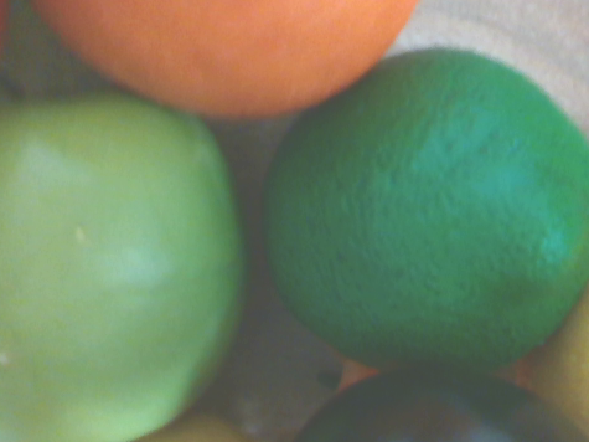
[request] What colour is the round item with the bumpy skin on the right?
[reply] Dark green
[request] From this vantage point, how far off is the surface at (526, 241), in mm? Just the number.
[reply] 141
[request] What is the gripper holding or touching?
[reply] No gripper is in view, so nothing can be seen being held or touched.
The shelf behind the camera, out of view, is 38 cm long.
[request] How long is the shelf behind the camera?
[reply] 38 cm
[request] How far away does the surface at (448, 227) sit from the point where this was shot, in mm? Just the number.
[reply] 143
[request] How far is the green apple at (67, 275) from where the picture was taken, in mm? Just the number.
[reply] 140
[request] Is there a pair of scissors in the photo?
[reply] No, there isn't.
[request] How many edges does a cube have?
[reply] Twelve edges
